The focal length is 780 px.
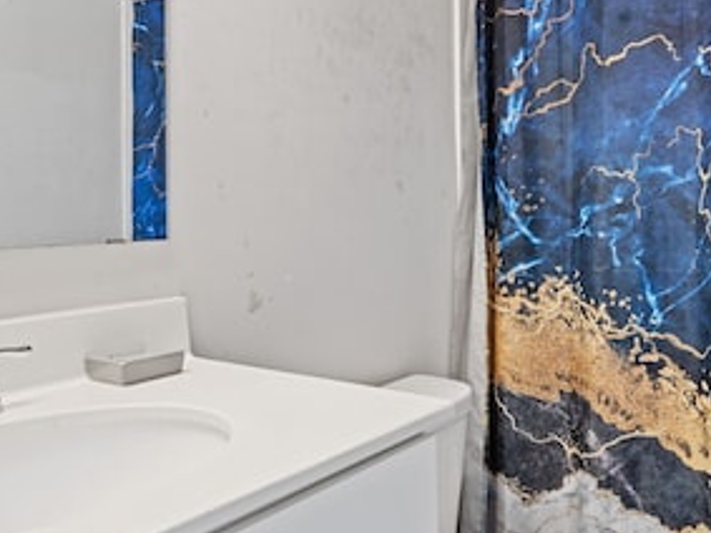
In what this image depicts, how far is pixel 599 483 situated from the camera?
180 cm

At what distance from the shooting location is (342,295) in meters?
1.62

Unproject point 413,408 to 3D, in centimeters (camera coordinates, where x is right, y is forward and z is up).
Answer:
(8, 98, -17)

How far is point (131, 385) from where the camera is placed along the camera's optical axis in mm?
1146

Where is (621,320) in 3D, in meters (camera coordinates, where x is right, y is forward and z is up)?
(0.61, 1.73, -0.12)

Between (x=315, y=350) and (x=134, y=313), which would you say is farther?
(x=315, y=350)

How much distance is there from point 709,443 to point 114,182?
1295 millimetres

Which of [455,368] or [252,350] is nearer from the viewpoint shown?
[252,350]

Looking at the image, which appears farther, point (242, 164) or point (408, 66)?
point (408, 66)

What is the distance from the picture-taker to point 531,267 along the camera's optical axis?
1864 millimetres

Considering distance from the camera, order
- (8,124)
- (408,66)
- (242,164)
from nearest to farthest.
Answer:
(8,124), (242,164), (408,66)

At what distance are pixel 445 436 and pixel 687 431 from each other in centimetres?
53

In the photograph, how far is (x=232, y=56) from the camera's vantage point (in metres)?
1.36

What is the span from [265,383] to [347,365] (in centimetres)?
53

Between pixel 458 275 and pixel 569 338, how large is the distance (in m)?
0.32

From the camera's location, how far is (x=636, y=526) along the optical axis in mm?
1750

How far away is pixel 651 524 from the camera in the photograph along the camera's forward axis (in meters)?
1.73

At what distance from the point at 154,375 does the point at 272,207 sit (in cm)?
41

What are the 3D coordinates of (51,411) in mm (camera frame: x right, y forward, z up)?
(-375, 1034, -177)

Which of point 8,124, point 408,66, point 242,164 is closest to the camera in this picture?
point 8,124

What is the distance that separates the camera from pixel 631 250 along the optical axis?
169 centimetres

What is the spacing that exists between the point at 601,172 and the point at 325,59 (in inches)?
26.8

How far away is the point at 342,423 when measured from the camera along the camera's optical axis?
3.03 feet
